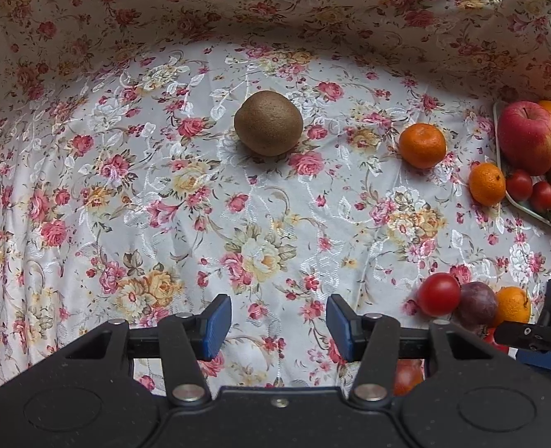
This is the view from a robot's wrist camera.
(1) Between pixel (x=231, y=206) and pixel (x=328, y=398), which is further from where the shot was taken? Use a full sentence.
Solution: Measured from the camera, the farther of pixel (x=328, y=398) and pixel (x=231, y=206) is pixel (x=231, y=206).
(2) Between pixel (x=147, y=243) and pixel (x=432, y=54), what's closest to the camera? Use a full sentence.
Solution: Looking at pixel (x=147, y=243) and pixel (x=432, y=54), what sits nearer the lens is pixel (x=147, y=243).
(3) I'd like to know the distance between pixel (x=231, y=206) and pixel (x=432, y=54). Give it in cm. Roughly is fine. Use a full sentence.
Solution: Pixel (x=231, y=206) and pixel (x=432, y=54) sit about 28cm from each other.
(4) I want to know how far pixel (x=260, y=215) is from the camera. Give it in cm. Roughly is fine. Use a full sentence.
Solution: The estimated depth of pixel (x=260, y=215) from the camera is 24cm.
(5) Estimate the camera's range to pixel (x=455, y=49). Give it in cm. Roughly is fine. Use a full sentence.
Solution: Seen from the camera, pixel (x=455, y=49) lies at a depth of 25cm.
